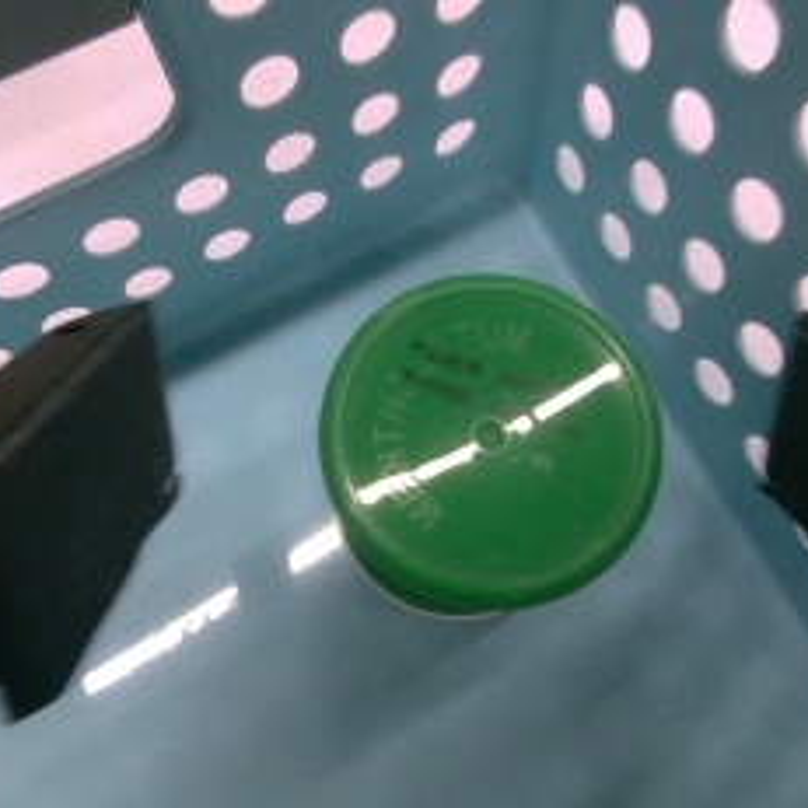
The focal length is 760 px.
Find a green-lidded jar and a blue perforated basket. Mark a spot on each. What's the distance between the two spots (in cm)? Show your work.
Green-lidded jar: pixel (487, 407), depth ~ 8.9 cm
Blue perforated basket: pixel (743, 162), depth ~ 9.6 cm
Gap across the image ~ 4.5 cm
Depth gap = 9.6 - 8.9 = 0.7 cm
Distance = sqrt(gap across the image**2 + depth gap**2) = sqrt(4.5**2 + 0.7**2) = 4.6 cm
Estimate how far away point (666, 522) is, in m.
0.14
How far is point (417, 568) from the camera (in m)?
0.08
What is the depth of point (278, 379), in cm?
14.4
